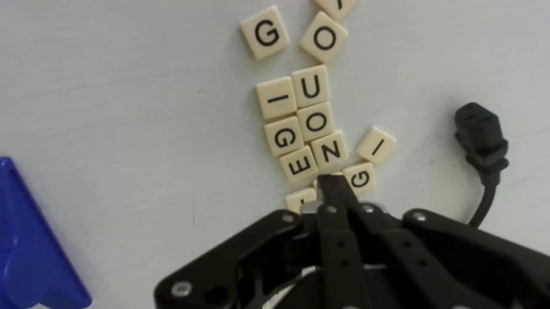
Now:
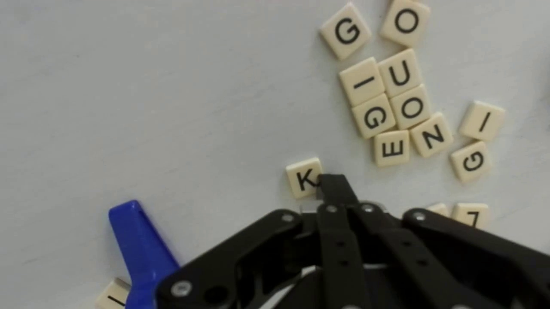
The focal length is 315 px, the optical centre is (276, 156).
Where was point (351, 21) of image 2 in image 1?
[272, 24]
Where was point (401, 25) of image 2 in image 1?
[319, 40]
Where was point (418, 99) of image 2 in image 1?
[323, 114]
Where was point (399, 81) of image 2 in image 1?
[309, 94]
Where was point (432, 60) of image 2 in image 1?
[342, 81]
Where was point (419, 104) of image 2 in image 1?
[323, 119]
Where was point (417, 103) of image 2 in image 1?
[321, 118]
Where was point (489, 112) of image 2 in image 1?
[383, 139]
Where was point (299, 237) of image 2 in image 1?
on the gripper
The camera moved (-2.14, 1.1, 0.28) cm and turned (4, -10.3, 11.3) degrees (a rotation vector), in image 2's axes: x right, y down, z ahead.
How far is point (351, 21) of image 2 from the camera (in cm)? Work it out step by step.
Match in image 1: (272, 24)
Lens distortion: small
Without the rotation = (272, 24) rotated by (-4, 10.3, -11.3) degrees = (305, 46)
Parallax in x = 305 - 351 = -46 px
Pixels from centre = 305 - 276 = 29 px
Depth = (focal length * move right - pixels from centre * move ahead) / parallax = (315 * (-2.14) - 29 * 0.28) / (-46) = (-674.1 - 8.12) / (-46) = -682.22 / (-46) = 14.8 cm
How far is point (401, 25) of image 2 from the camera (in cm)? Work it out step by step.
Match in image 1: (319, 40)
Lens distortion: small
Without the rotation = (319, 40) rotated by (-4, 10.3, -11.3) degrees = (354, 49)
Parallax in x = 354 - 401 = -47 px
Pixels from centre = 354 - 276 = 78 px
Depth = (focal length * move right - pixels from centre * move ahead) / parallax = (315 * (-2.14) - 78 * 0.28) / (-47) = (-674.1 - 21.84) / (-47) = -695.94 / (-47) = 14.8 cm
